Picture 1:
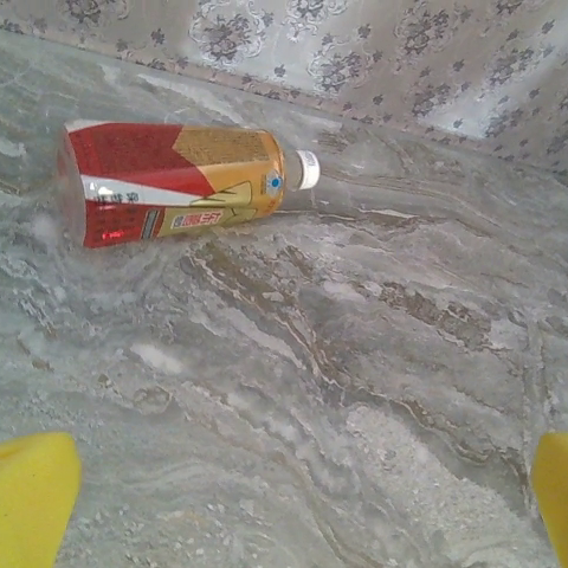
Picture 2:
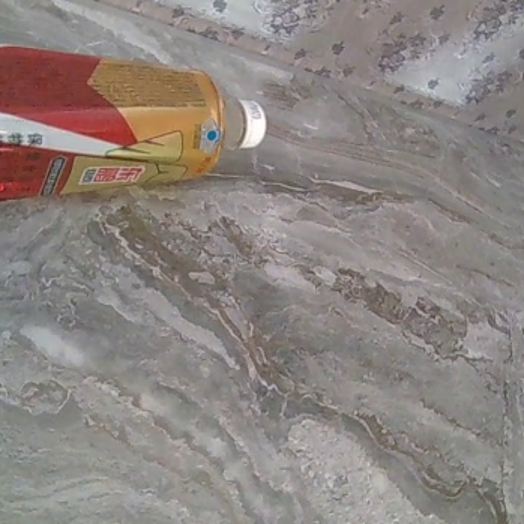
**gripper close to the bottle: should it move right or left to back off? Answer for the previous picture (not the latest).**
Right

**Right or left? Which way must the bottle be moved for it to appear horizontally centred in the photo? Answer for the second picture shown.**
Right

